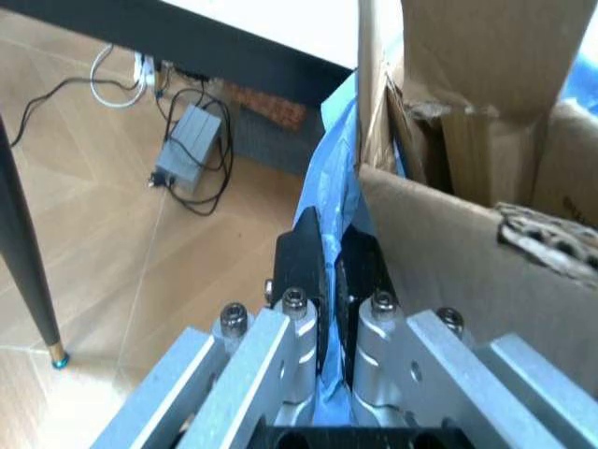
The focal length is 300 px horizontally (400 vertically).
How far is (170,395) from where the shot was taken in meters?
0.068

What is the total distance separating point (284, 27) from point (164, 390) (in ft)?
0.591

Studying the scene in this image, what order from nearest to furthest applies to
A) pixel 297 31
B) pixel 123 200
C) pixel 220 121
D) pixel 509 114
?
1. pixel 509 114
2. pixel 297 31
3. pixel 123 200
4. pixel 220 121

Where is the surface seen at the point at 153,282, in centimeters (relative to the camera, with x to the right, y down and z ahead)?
(-40.7, 11.9, 86.3)

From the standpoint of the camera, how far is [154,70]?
1.073m

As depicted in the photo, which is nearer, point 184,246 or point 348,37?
point 348,37

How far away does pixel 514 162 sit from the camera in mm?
119

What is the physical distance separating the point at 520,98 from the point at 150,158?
43.13 inches

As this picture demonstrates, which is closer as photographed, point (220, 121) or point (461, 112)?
point (461, 112)

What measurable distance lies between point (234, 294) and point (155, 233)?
282 mm

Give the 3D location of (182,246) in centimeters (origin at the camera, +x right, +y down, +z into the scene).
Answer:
(-35.0, 4.6, 93.1)

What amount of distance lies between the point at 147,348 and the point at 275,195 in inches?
21.64

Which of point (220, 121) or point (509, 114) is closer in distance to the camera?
point (509, 114)

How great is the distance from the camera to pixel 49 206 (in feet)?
2.857

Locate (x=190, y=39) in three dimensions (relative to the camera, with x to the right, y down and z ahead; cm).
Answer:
(-7.0, -9.2, 19.9)

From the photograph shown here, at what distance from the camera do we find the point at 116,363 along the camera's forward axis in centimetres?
75.4

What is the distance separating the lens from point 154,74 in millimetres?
1084

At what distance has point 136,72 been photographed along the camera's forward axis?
112.0 centimetres

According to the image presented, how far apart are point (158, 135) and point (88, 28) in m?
0.955

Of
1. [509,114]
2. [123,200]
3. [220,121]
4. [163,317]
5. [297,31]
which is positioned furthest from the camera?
[220,121]

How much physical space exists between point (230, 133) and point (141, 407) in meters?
1.153

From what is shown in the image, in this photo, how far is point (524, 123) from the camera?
11.4 cm

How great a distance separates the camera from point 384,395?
0.091 metres
